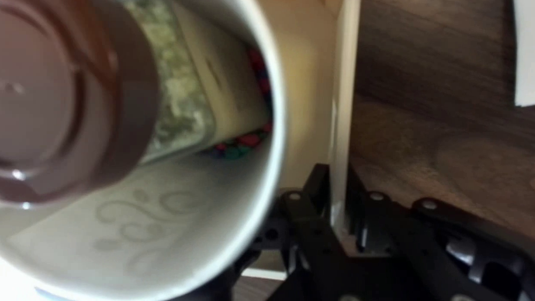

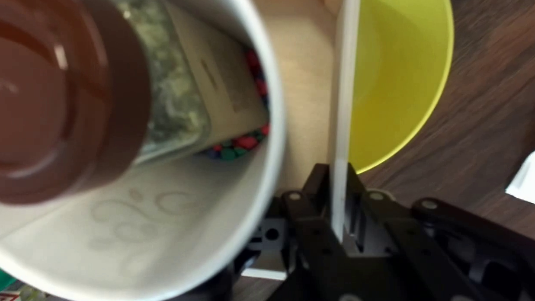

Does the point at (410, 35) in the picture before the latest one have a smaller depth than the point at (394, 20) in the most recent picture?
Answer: yep
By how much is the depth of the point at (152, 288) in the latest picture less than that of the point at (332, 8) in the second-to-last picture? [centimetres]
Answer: 9.0 cm
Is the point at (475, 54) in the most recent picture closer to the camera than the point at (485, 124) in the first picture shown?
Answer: nope
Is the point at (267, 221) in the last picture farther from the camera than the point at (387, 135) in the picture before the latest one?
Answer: nope
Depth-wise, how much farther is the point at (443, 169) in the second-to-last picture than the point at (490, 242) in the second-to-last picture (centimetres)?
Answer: 8.0 cm
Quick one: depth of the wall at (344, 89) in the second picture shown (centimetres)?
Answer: 12.9 cm
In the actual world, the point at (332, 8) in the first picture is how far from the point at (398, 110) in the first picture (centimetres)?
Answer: 6.6 cm
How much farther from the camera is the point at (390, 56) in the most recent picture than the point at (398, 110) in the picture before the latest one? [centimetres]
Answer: 6.3 cm
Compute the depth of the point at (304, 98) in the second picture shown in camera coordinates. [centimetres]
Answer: 20.4 cm
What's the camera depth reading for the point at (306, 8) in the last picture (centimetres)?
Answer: 19.7 cm
